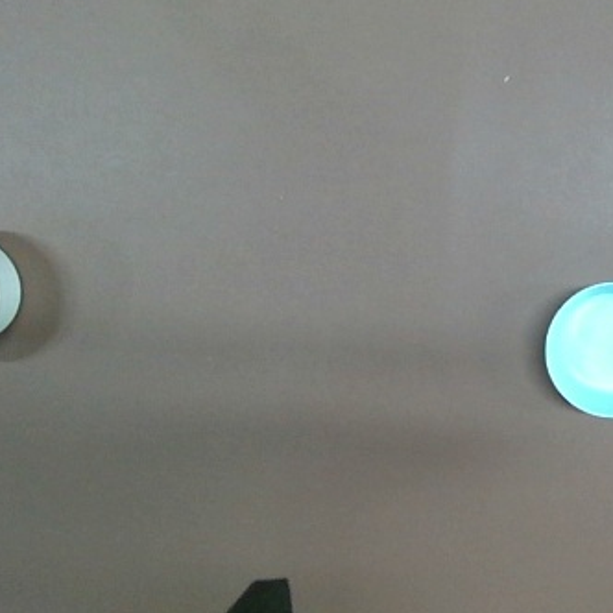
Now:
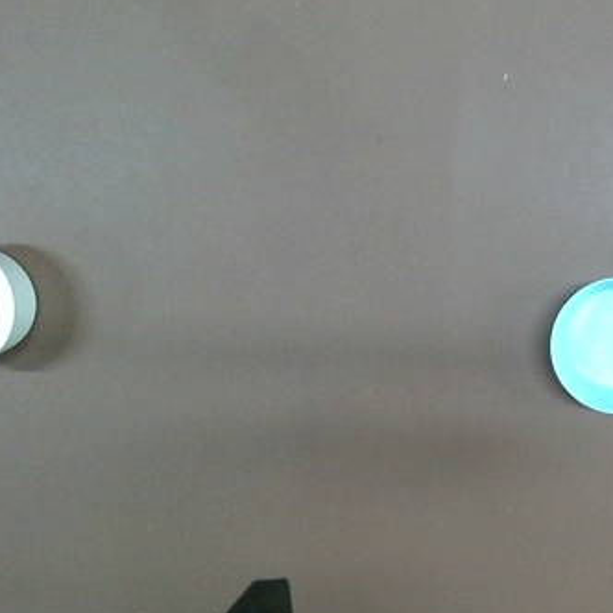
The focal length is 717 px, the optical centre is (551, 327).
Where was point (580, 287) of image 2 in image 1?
[576, 290]
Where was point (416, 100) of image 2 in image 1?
[416, 99]
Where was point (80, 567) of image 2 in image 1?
[58, 563]
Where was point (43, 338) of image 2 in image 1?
[26, 329]
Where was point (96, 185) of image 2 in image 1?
[87, 174]
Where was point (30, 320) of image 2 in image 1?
[14, 309]
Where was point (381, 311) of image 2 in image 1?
[375, 309]
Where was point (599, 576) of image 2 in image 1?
[586, 579]
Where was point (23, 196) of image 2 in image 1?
[9, 183]
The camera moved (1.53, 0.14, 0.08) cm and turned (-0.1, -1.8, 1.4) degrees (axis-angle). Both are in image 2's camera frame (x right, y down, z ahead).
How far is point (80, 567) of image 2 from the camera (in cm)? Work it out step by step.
Match in image 1: (58, 563)
Lens distortion: too large to triangulate
Estimated depth ≈ 70.7 cm
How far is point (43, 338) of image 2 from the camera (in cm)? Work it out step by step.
Match in image 1: (26, 329)
Lens distortion: too large to triangulate
Estimated depth ≈ 68.0 cm
